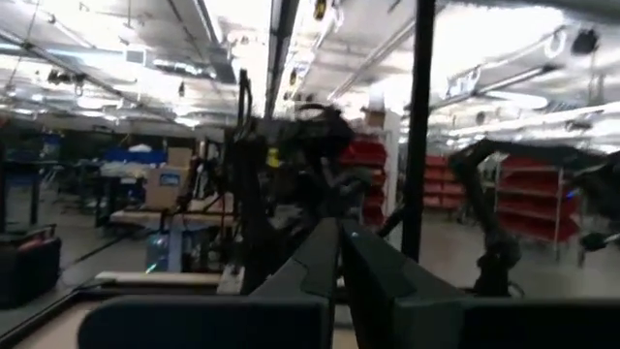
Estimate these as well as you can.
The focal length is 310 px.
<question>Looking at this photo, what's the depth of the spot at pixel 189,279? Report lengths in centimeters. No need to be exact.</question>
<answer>The spot at pixel 189,279 sits about 77 cm away.</answer>
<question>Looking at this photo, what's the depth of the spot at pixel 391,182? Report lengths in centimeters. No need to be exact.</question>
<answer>The spot at pixel 391,182 sits about 508 cm away.</answer>
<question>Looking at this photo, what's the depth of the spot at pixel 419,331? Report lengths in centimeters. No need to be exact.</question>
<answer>The spot at pixel 419,331 sits about 5 cm away.</answer>
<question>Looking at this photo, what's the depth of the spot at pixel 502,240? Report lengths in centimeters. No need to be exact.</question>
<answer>The spot at pixel 502,240 sits about 78 cm away.</answer>
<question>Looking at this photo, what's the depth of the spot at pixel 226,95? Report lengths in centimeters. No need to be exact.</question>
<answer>The spot at pixel 226,95 sits about 512 cm away.</answer>
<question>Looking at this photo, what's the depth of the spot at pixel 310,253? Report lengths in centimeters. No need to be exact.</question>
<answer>The spot at pixel 310,253 sits about 8 cm away.</answer>
